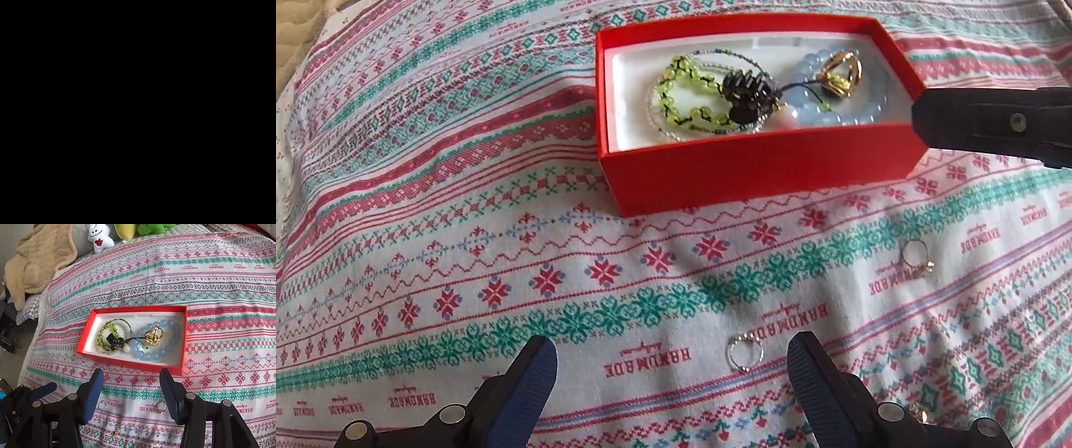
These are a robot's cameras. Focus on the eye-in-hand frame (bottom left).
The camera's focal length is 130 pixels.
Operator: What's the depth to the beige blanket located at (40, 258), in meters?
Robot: 0.575
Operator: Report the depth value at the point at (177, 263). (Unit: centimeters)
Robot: 28.3
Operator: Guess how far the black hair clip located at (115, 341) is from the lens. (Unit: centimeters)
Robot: 20.1
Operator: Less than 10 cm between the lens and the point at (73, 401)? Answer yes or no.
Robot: yes
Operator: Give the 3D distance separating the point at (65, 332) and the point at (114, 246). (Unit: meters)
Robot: 0.436
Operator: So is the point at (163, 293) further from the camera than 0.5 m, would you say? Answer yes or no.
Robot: no
